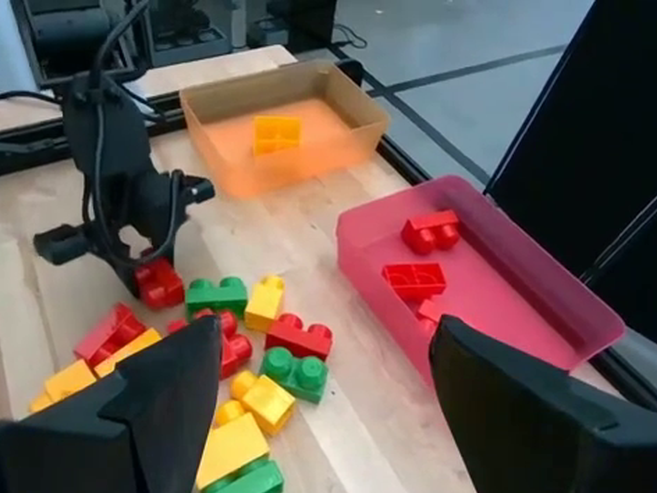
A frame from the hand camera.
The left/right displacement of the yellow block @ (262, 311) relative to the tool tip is 1.4 in to the left.
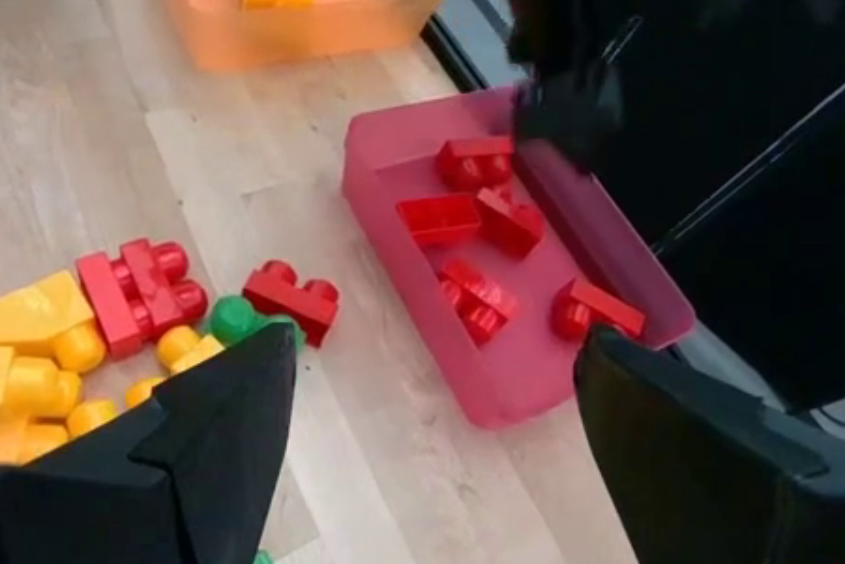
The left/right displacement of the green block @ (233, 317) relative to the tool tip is 4.2 in to the left.
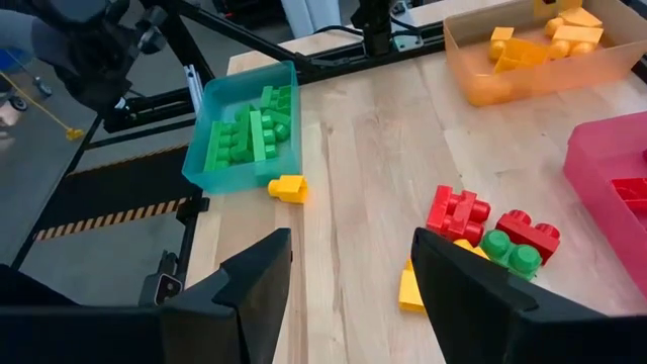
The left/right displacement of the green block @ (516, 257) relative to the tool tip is 7.8 in to the right.
